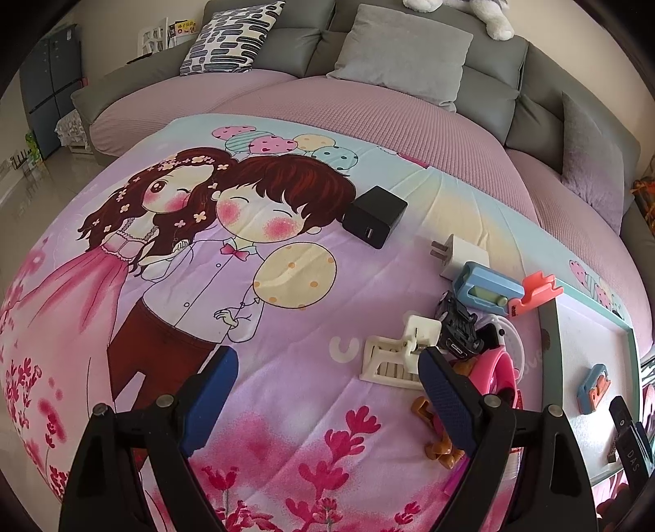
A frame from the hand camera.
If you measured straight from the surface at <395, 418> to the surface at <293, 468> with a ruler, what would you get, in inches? I get 2.9 in.
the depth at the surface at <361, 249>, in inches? About 8.5 in from the camera.
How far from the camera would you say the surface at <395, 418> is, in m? The surface at <395, 418> sits about 0.143 m away.
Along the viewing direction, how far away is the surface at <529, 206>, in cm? About 36.4 cm.
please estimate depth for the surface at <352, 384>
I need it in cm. The depth is 15.3 cm.
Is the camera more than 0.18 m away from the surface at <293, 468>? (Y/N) N.
